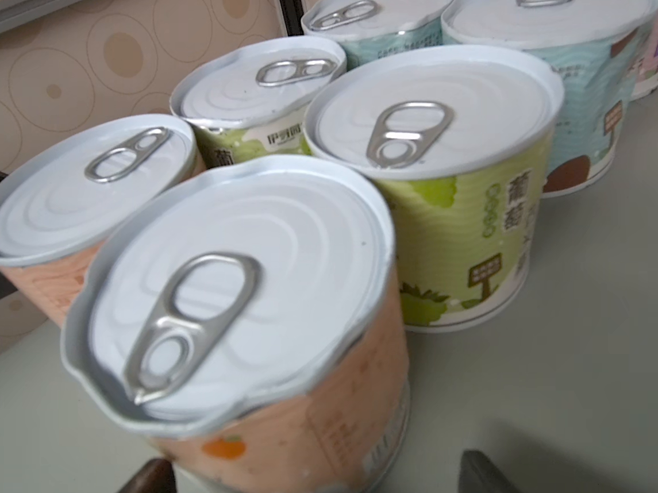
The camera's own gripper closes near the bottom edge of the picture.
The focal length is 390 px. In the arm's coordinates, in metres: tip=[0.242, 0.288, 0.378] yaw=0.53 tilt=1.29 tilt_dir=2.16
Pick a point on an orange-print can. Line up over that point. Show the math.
Orange-print can: pixel (46, 218)
Going straight down, the gripper lands at: (311, 475)
Gap right in the image ~ -0.074 m
Gap up in the image ~ 0.061 m
Image right, in the arm's axes = (cos(yaw), sin(yaw)) = (cos(0.53), sin(0.53)) = (0.863, 0.506)
Image up, in the arm's axes = (-sin(yaw), cos(yaw)) = (-0.506, 0.863)
Move = gap right * image right + gap up * image up = -0.074 * (0.863, 0.506) + 0.061 * (-0.506, 0.863) = (-0.095, 0.015) m
Goal = tip + move = (0.242, 0.288) + (-0.095, 0.015) = (0.147, 0.303) m
Length of the move = sqrt((-0.095)**2 + 0.015**2) = 0.096 m
Lined up before moving (within 0.02 m)? 0.096 >= 0.02, so no
